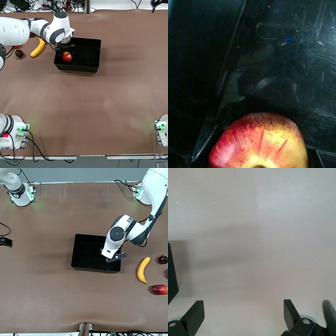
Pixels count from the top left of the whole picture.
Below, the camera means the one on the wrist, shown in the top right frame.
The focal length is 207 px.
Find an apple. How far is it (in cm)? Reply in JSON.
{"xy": [259, 164], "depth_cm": 12.8}
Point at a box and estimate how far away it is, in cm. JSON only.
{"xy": [324, 62], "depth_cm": 19.0}
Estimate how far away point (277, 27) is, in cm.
18.6
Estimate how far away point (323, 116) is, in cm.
20.4
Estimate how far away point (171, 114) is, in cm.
14.0
